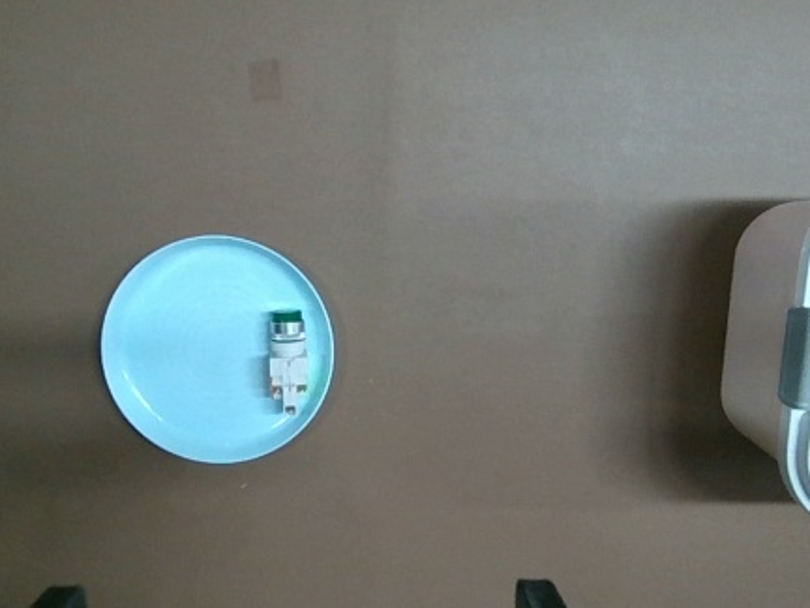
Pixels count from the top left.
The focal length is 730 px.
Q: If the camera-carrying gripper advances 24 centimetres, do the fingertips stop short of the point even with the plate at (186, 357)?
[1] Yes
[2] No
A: 1
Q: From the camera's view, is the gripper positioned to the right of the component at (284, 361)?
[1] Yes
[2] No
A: 1
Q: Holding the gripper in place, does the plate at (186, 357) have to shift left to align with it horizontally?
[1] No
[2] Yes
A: 1
